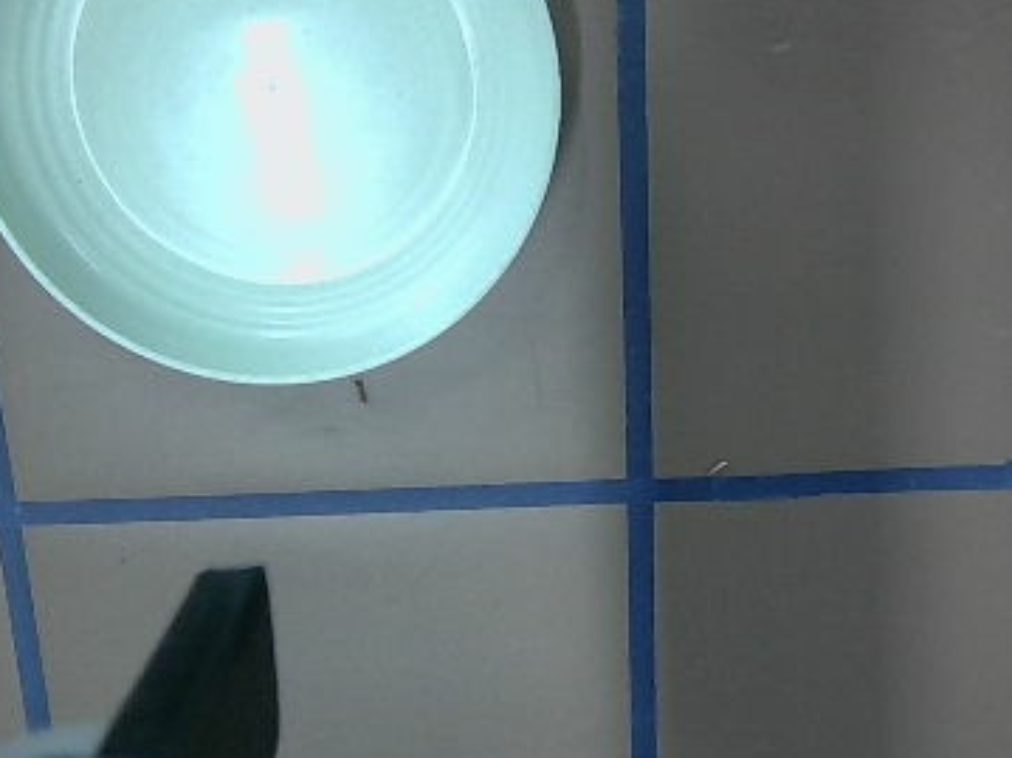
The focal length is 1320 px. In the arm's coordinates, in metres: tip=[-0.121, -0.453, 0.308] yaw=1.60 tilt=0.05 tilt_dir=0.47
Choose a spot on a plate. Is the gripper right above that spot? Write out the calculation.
Plate: at (257, 91)
Going straight down, the gripper lands at: (604, 156)
Error right in the picture ≈ -0.117 m
Error up in the picture ≈ 0.026 m
Picture right, in the arm's axes = (cos(yaw), sin(yaw)) = (cos(1.60), sin(1.60)) = (-0.029, 1.000)
Picture up, in the arm's axes = (-sin(yaw), cos(yaw)) = (-1.000, -0.029)
Move = error right * picture right + error up * picture up = -0.117 * (-0.029, 1.000) + 0.026 * (-1.000, -0.029) = (-0.023, -0.118) m
New position = tip + move = (-0.121, -0.453) + (-0.023, -0.118) = (-0.144, -0.571) m
Length of the move = sqrt((-0.023)^2 + (-0.118)^2) = 0.120 m
Lined up (within 0.02 m)? 0.120 >= 0.02, so no
